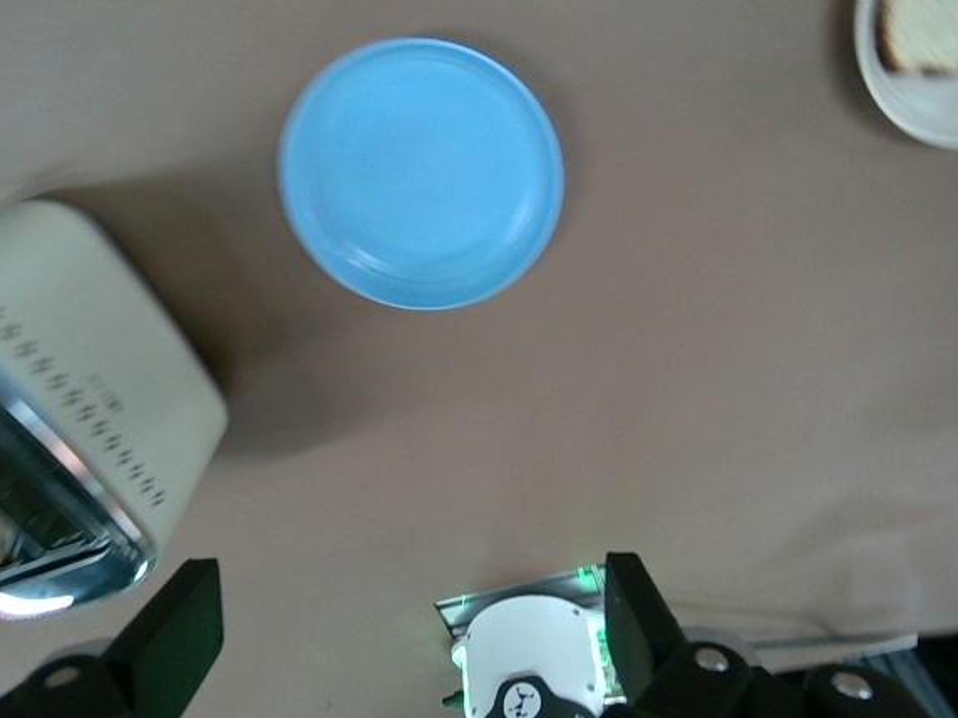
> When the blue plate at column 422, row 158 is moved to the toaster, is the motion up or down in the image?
down
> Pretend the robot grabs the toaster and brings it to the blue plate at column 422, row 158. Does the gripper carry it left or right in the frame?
right
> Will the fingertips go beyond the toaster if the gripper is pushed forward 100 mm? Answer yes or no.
No.
